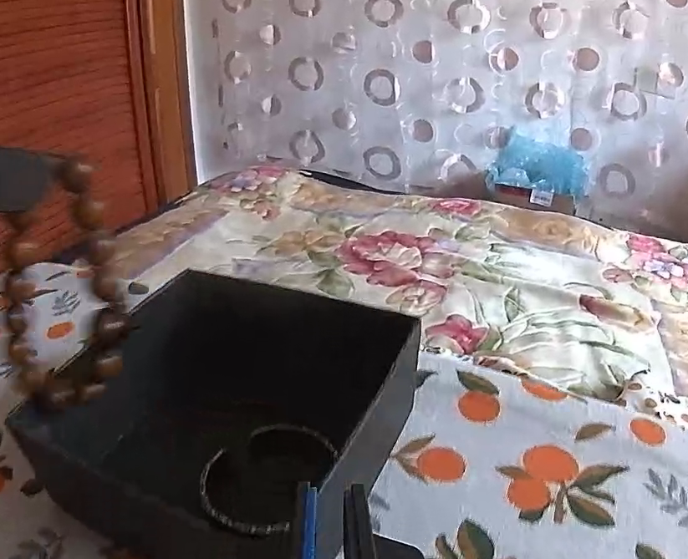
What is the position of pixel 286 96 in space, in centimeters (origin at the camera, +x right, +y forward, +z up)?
(-23.4, 208.1, 78.2)

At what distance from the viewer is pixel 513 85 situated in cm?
179.0

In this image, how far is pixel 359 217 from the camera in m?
1.28

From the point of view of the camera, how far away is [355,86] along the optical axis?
1.98 metres

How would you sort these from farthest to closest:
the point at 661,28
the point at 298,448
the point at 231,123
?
the point at 231,123 → the point at 661,28 → the point at 298,448

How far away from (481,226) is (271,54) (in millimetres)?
1298

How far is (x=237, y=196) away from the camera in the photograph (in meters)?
1.33

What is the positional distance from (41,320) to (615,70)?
1938mm

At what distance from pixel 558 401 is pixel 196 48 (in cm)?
228.5

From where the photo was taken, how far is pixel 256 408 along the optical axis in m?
0.24

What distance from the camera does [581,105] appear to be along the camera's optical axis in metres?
1.73

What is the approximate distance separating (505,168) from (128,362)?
6.101 ft

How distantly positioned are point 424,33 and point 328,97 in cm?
47.1

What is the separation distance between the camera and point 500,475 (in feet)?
0.69

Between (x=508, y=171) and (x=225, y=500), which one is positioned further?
(x=508, y=171)

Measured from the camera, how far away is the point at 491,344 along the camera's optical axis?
0.79m

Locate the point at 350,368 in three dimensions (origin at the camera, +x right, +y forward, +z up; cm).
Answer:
(0.3, 23.1, -4.0)

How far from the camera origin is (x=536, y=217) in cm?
125.9

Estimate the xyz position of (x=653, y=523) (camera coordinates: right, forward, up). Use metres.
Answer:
(0.140, 0.179, -0.101)

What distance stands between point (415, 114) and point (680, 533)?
6.345ft

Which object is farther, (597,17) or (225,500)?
(597,17)

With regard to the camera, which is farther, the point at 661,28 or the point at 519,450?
the point at 661,28

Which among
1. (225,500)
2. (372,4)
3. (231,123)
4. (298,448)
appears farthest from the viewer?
(231,123)
